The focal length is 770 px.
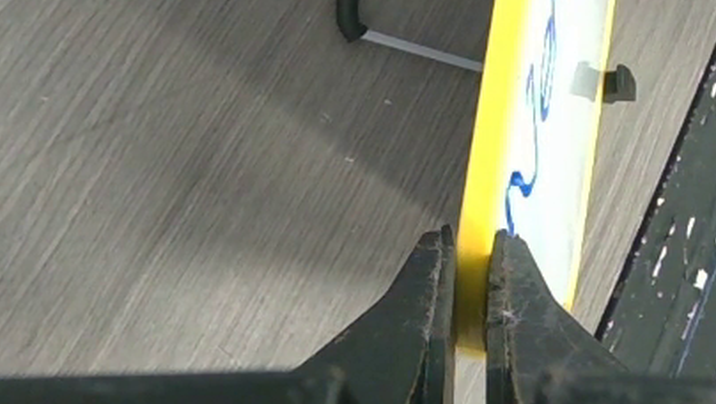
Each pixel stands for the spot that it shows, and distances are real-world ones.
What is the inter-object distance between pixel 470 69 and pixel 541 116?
227mm

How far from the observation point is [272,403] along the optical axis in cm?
3.5

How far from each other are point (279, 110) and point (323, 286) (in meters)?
0.08

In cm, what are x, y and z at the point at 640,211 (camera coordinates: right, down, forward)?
(16.7, 0.6, 43.5)

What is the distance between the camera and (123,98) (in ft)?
1.06

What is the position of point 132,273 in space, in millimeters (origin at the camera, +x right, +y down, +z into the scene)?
(-89, 28, 326)

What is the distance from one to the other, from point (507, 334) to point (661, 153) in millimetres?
391

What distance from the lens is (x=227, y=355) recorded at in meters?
0.34

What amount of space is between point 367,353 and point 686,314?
0.41 m

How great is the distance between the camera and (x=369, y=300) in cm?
36.6

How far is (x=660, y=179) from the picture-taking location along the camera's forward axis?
1.460 feet

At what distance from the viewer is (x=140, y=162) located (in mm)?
327

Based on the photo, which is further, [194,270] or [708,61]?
[708,61]

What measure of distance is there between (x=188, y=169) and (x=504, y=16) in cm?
22.4

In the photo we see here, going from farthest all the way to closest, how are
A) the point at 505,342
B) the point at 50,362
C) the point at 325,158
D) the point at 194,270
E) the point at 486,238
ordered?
the point at 325,158
the point at 194,270
the point at 50,362
the point at 486,238
the point at 505,342

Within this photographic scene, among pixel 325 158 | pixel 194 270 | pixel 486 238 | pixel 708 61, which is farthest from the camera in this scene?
pixel 708 61

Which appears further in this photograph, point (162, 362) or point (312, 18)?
point (312, 18)

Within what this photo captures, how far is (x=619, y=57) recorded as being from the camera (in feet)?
1.41

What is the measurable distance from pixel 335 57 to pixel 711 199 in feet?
0.86

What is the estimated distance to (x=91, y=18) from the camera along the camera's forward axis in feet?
1.05

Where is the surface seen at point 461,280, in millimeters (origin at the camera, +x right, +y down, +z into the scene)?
(16, 12, 113)

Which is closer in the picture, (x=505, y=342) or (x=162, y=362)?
(x=505, y=342)

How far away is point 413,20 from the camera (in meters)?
0.38
